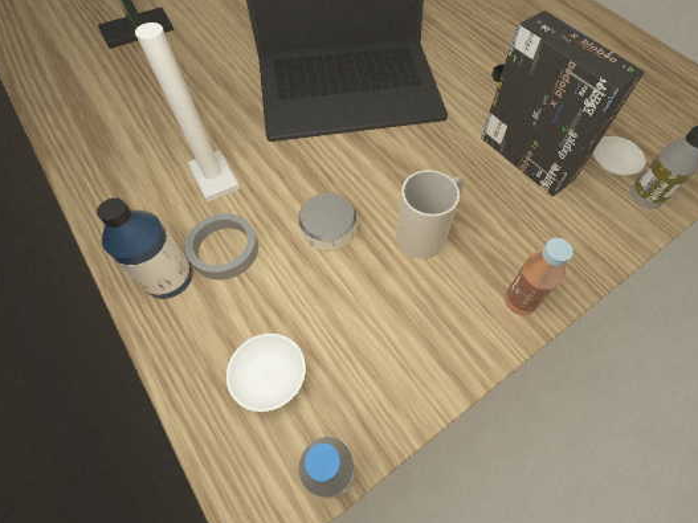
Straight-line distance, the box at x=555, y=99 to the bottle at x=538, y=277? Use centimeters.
approx 25.9 cm
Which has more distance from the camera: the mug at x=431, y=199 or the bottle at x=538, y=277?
The mug is the farther one.
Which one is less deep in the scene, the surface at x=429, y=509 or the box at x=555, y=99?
The box at x=555, y=99 is the nearer one.
